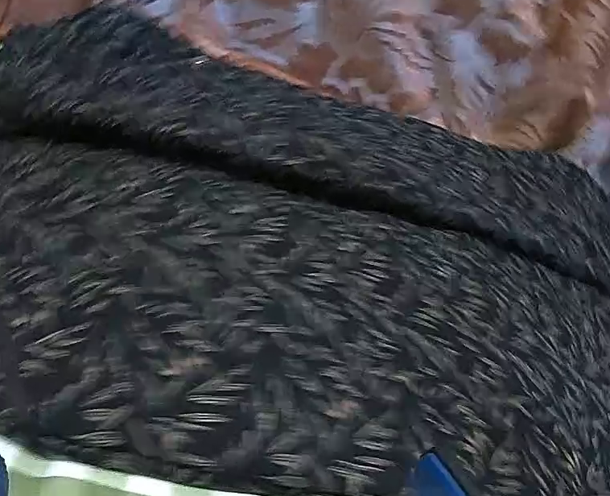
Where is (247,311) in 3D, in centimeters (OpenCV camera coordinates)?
(-2.3, 2.6, 19.9)

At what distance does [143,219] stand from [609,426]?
0.27 m

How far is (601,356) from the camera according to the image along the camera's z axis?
0.28 m

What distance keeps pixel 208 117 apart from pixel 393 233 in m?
0.13

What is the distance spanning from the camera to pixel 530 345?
0.823 ft

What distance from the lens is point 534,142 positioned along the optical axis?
0.51 meters

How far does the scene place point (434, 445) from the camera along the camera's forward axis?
0.18 meters

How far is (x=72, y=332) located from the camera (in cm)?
16.5

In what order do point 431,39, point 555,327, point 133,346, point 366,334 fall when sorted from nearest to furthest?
point 133,346, point 366,334, point 555,327, point 431,39

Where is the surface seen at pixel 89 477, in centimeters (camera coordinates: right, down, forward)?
(-6.8, 7.3, 13.6)

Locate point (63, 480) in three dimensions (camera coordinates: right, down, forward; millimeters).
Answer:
(-76, 74, 132)

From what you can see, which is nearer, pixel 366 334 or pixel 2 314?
pixel 2 314

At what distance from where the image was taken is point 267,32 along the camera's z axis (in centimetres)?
45.4

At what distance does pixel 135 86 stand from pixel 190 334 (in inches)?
9.06

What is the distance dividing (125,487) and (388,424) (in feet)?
0.33

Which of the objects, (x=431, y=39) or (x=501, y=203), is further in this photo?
(x=431, y=39)

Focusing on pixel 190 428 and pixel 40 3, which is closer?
pixel 190 428

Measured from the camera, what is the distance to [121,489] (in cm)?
13.6

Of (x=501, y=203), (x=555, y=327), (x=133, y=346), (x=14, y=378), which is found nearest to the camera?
(x=14, y=378)

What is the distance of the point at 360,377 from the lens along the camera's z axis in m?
0.19

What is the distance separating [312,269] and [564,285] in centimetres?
20.6

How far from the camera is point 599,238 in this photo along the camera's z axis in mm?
392

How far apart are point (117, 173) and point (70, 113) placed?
0.180ft
